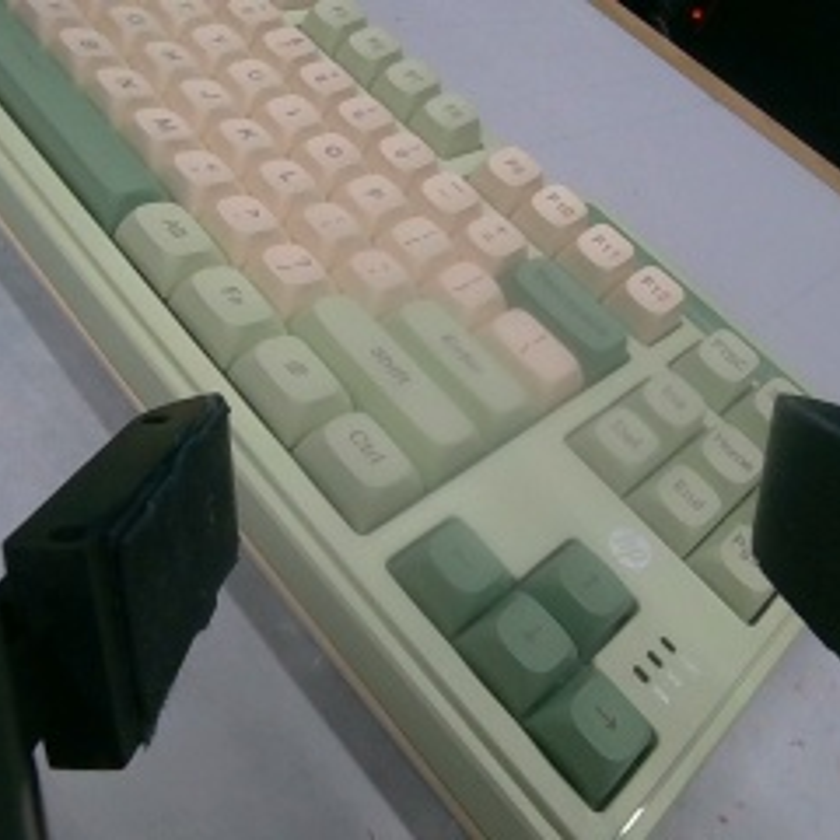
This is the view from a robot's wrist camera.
If a divider is placed between the Ctrl key near <362, 470> and the green space bar, on which side of it in the image does the green space bar end up, left or right? Answer: left
So that the arms' paths don't cross, which object should the right-hand arm in the image handle, the green space bar or the Ctrl key near <362, 470>? Answer: the Ctrl key
Using screen coordinates where y increases downward, is the dy needed to move a cursor from the Ctrl key near <362, 470> to the green space bar negative or positive? Answer: negative
